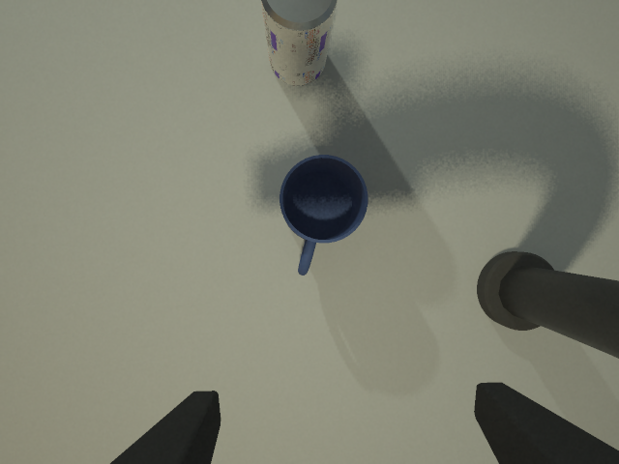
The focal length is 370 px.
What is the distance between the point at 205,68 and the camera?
16.64 inches

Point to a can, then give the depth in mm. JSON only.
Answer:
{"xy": [298, 38], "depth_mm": 322}

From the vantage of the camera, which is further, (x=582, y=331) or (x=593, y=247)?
(x=593, y=247)

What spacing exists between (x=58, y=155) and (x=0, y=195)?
78 millimetres

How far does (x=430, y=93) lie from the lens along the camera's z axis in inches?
17.09

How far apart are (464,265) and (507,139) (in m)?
0.159

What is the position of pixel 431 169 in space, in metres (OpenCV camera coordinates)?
(0.145, -0.074, 0.433)

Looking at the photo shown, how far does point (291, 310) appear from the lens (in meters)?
0.423

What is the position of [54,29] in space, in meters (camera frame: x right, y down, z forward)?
(-0.290, -0.230, 0.416)

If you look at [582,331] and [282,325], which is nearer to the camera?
[582,331]

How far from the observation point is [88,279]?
413 millimetres

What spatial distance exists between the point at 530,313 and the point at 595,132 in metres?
0.251

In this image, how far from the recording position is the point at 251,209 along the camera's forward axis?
42.3 centimetres

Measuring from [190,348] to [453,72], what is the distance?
1.466ft

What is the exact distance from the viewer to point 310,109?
0.427m

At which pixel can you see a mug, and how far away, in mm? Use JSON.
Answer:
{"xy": [322, 202], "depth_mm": 422}

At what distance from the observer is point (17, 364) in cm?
40.9

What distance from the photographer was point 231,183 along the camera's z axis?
422 millimetres
